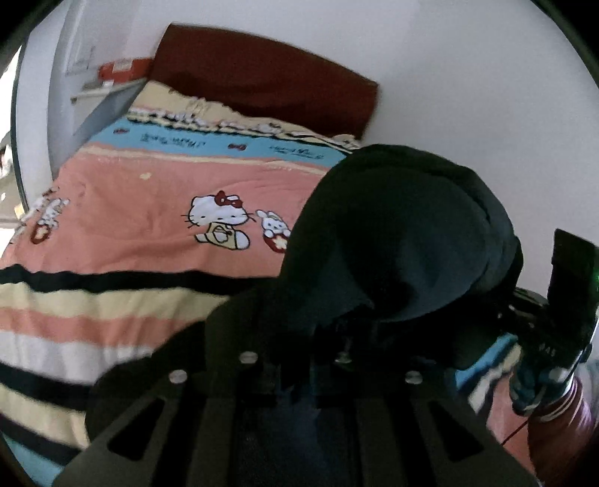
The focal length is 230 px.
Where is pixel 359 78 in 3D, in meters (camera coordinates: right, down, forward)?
(0.429, -1.180, 1.186)

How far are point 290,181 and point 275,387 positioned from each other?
0.724 metres

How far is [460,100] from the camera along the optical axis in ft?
2.543

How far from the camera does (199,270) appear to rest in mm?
348

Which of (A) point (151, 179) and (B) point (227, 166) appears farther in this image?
(B) point (227, 166)

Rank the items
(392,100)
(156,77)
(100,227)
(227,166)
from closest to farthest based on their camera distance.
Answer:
(100,227), (227,166), (156,77), (392,100)

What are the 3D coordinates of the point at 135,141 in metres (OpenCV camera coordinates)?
(-0.585, -0.405, 0.616)

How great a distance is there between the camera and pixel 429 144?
101.6cm

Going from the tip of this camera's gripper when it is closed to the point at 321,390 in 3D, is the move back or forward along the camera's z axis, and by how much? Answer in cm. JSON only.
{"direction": "back", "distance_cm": 6.3}

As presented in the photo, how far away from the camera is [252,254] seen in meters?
0.448

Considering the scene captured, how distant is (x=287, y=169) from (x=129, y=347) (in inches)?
29.16

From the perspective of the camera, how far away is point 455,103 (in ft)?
2.646

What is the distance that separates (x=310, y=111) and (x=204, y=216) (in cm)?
117.5

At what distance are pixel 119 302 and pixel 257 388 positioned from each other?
0.960 ft

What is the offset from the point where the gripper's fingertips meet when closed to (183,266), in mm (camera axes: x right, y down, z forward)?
(-181, -13, 209)

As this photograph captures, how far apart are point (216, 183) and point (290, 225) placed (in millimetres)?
238

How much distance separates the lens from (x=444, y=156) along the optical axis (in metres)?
0.938

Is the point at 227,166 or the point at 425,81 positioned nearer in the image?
the point at 227,166

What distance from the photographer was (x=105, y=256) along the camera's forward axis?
0.281 m

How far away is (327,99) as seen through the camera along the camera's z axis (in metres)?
1.235

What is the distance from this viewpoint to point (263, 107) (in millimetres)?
1165

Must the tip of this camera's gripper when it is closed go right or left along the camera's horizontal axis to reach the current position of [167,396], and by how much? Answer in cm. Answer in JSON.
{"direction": "left", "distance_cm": 4.1}

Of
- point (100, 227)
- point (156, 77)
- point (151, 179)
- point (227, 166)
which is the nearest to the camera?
point (100, 227)

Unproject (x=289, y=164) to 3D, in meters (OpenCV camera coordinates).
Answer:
(-0.027, -0.337, 0.839)

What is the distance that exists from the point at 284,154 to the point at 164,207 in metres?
0.622

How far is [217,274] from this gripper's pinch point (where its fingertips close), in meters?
0.269
